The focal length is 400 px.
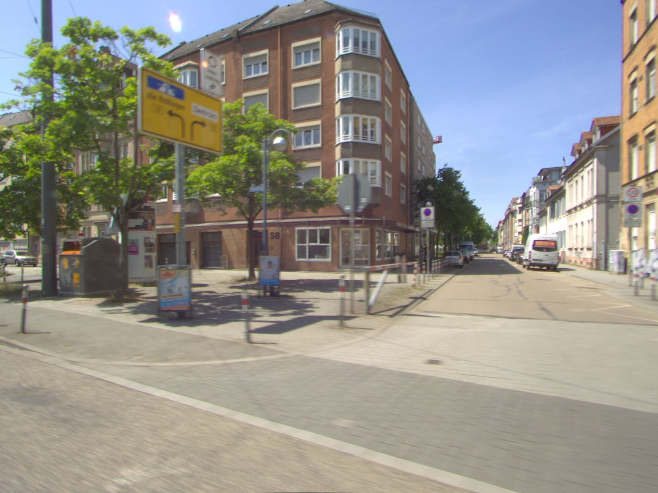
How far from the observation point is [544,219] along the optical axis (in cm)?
5567

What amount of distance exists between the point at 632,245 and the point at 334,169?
57.0 ft

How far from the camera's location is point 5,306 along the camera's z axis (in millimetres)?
10045

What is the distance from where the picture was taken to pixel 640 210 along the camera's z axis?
17.0 m

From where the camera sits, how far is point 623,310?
10.3m

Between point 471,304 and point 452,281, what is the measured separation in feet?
29.6

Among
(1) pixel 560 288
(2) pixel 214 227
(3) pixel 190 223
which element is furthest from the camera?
(3) pixel 190 223

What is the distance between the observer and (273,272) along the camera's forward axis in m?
12.2

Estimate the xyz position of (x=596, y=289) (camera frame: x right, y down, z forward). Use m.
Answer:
(10.28, 1.61, 16.19)

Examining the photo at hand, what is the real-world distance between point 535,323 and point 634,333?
1.59 metres

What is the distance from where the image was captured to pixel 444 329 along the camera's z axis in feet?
26.1

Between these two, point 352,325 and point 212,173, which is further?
point 212,173

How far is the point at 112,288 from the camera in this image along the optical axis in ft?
41.0

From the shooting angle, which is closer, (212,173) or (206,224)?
(212,173)

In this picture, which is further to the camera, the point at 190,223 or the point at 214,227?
the point at 190,223

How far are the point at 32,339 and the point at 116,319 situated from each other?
71.9 inches

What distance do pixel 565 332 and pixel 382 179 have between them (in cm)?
2290

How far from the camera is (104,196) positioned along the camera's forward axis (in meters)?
9.70

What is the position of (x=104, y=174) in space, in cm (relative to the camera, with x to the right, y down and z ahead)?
(-571, -175, 996)

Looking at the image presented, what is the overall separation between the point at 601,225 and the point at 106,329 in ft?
104

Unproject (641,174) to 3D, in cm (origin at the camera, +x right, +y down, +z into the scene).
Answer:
(1584, -350, 2166)

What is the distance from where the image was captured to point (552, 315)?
31.4ft

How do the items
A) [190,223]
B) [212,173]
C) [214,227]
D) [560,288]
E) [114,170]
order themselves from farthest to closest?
[190,223], [214,227], [560,288], [212,173], [114,170]
